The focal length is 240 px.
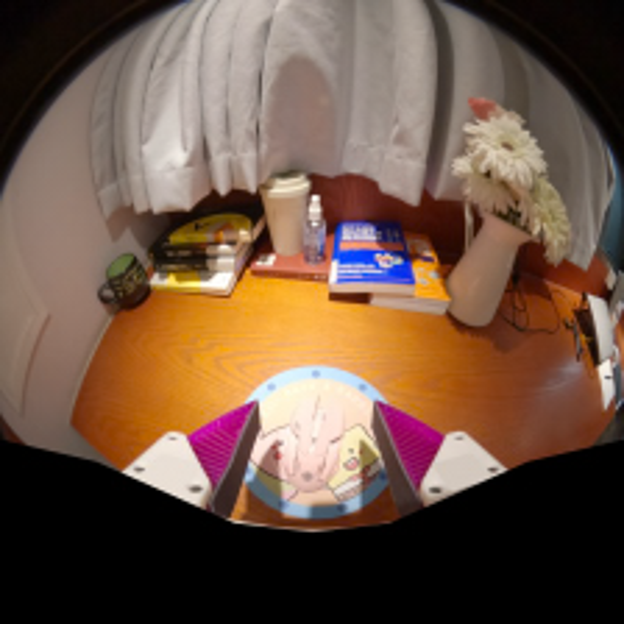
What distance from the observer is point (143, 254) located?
0.503 metres

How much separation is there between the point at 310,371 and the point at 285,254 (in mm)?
252

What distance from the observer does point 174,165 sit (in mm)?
255

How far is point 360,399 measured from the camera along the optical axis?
12.42 inches

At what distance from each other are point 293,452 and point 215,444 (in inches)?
7.36

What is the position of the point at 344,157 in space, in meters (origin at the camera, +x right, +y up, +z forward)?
(0.060, 0.293, 0.395)

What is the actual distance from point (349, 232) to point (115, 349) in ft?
1.817

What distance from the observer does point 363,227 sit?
0.508 metres

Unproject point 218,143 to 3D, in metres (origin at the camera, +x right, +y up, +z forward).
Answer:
(-0.134, 0.240, 0.266)

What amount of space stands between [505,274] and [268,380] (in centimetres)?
42.2

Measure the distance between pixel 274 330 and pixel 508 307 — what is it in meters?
0.511

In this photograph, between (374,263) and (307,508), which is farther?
(374,263)

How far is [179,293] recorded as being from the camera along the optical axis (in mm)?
458

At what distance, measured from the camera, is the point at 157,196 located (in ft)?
0.939

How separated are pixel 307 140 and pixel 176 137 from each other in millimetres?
216

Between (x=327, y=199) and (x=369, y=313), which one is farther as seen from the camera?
(x=327, y=199)

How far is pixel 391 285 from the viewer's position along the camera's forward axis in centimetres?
38.6

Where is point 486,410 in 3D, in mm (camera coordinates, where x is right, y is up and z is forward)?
(274, -157, 285)

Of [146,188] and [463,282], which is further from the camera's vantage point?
[463,282]

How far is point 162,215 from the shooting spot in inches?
21.52

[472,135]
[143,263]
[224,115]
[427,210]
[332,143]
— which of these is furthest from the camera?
[143,263]

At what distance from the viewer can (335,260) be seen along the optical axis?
0.442 meters

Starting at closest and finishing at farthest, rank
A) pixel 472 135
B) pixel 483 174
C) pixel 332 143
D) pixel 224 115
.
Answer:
pixel 472 135 → pixel 483 174 → pixel 224 115 → pixel 332 143
